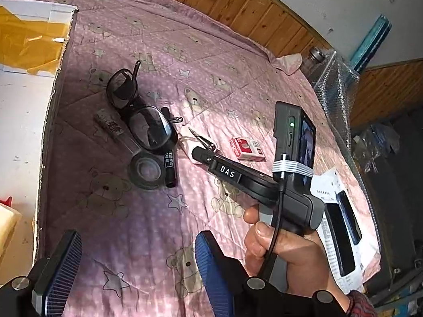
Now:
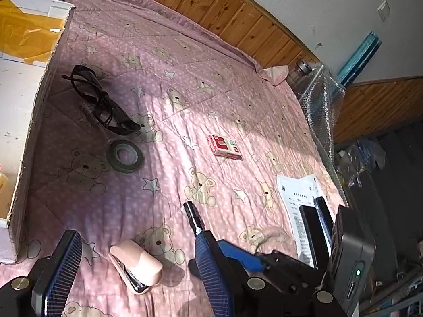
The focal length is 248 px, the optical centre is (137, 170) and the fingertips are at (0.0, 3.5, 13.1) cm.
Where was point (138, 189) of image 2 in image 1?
[163, 208]
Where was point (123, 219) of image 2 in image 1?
[151, 243]
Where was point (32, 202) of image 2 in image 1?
[50, 235]
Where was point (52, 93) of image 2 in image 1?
[62, 106]
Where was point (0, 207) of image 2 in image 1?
[16, 244]
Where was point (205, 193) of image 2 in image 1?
[232, 203]
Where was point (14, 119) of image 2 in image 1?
[22, 140]
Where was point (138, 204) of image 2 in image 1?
[164, 224]
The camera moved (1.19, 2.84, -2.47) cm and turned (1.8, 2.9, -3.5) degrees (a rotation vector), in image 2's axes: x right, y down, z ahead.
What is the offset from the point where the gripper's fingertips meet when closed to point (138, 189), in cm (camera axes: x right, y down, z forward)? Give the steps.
Match in image 1: (163, 208)
Lens distortion: small
With the camera's turn undone = (163, 208) rotated by (-1.8, -2.9, 3.5) degrees = (148, 217)
Shift in y = 217 - 189 = 28 px
Pixels from centre = 217 - 170 = 47 px
Depth = (focal length * move down - pixels from centre * move ahead) / shift = (248 * 2.84 - 47 * (-2.47)) / 28 = (704.32 - (-116.09)) / 28 = 820.41 / 28 = 29.3 cm
Right of the camera = (x - centre x) * depth / focal length = (138 - 137) * 29.3 / 248 = 0.1 cm
Down from the camera = (y - centre y) * depth / focal length = (189 - 170) * 29.3 / 248 = 2.2 cm
From the fingertips = (right, down, depth) - fingertips = (0.1, 2.2, 29.3) - (0.0, 3.5, 13.1) = (0.1, -1.3, 16.2) cm
Would closing now pinch that exact spot? no
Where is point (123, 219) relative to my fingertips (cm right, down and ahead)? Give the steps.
Match in image 1: (151, 243)
Lens distortion: small
With the camera's turn undone = (151, 243) rotated by (-1.8, -2.9, 3.5) degrees = (134, 252)
Shift in y = 252 - 219 = 33 px
Pixels from centre = 252 - 170 = 82 px
Depth = (focal length * move down - pixels from centre * move ahead) / shift = (248 * 2.84 - 82 * (-2.47)) / 33 = (704.32 - (-202.54)) / 33 = 906.86 / 33 = 27.5 cm
Right of the camera ~ -1.5 cm
Down from the camera ~ 5.6 cm
From the fingertips = (right, down, depth) - fingertips = (-1.5, 5.6, 27.5) - (0.0, 3.5, 13.1) = (-1.5, 2.1, 14.4) cm
Would closing now pinch that exact spot? no
